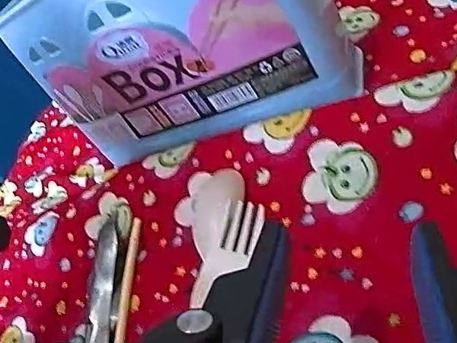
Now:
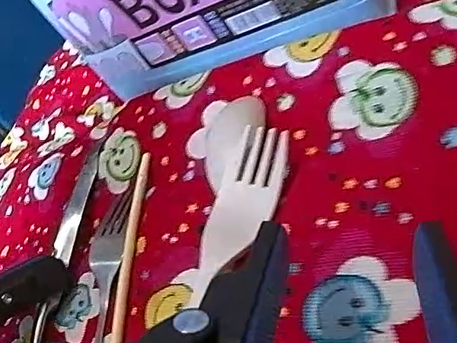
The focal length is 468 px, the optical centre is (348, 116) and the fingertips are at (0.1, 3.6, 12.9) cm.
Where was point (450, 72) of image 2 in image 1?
[408, 153]
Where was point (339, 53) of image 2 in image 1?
[310, 132]
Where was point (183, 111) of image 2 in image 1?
[171, 181]
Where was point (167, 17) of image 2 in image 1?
[154, 94]
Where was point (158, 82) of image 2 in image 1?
[145, 151]
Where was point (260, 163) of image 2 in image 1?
[240, 233]
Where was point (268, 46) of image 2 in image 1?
[247, 121]
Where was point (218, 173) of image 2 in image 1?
[203, 240]
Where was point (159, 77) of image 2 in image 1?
[147, 146]
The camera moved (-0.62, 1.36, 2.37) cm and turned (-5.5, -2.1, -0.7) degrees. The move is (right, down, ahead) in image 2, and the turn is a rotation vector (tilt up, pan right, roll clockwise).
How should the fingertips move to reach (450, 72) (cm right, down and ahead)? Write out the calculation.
Same point in image 1: (408, 153)
Lens distortion: small
Without the rotation = (408, 153) rotated by (5.5, 2.1, 0.7) degrees = (425, 109)
Parallax in y = 109 - 72 = 37 px
Pixels from centre = 109 - 116 = -7 px
Depth = (focal length · move down - pixels from centre · move ahead) / parallax = (468 · 1.36 - (-7) · 2.37) / 37 = (636.48 - (-16.59)) / 37 = 653.07 / 37 = 17.7 cm
Right of the camera = (x - centre x) · depth / focal length = (450 - 348) · 17.7 / 468 = 3.9 cm
Down from the camera = (y - centre y) · depth / focal length = (72 - 116) · 17.7 / 468 = -1.7 cm
From the fingertips = (right, down, depth) - fingertips = (3.9, -1.7, 17.7) - (0.1, 3.6, 12.9) = (3.8, -5.3, 4.8) cm
Is that point where the fingertips would close? no
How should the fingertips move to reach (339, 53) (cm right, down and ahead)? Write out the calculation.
Same point in image 1: (310, 132)
Lens distortion: small
Without the rotation = (310, 132) rotated by (5.5, 2.1, 0.7) degrees = (327, 87)
Parallax in y = 87 - 53 = 34 px
Pixels from centre = 87 - 116 = -29 px
Depth = (focal length · move down - pixels from centre · move ahead) / parallax = (468 · 1.36 - (-29) · 2.37) / 34 = (636.48 - (-68.73)) / 34 = 705.21 / 34 = 20.7 cm
Right of the camera = (x - centre x) · depth / focal length = (339 - 348) · 20.7 / 468 = -0.4 cm
Down from the camera = (y - centre y) · depth / focal length = (53 - 116) · 20.7 / 468 = -2.8 cm
From the fingertips = (right, down, depth) - fingertips = (-0.4, -2.8, 20.7) - (0.1, 3.6, 12.9) = (-0.5, -6.4, 7.8) cm
Is that point where the fingertips would close? no
